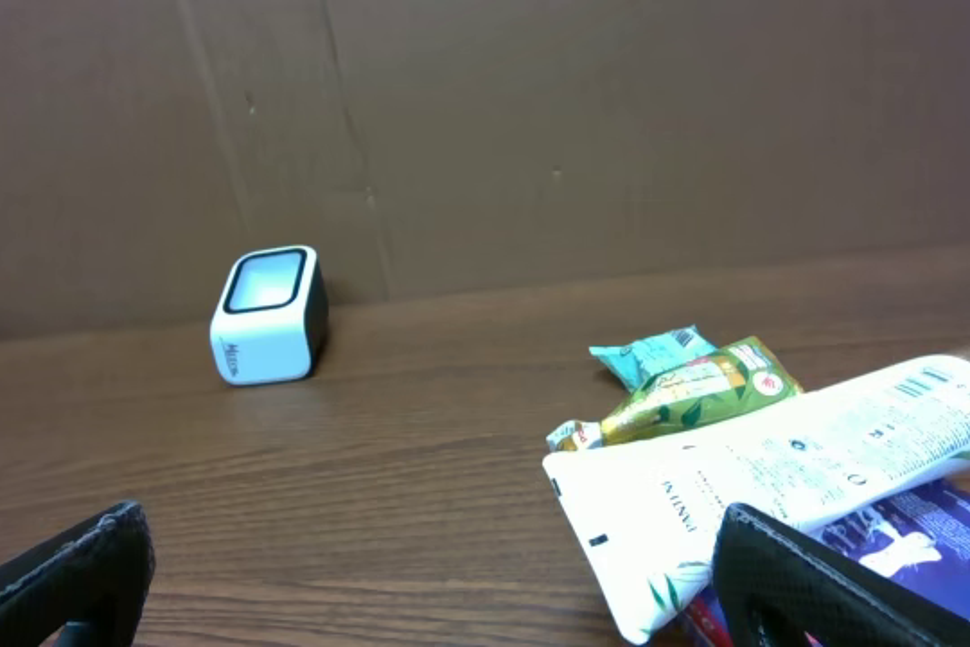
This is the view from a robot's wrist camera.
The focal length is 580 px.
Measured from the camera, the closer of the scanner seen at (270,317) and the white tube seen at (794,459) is the white tube.
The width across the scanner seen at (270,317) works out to 10.7 centimetres.
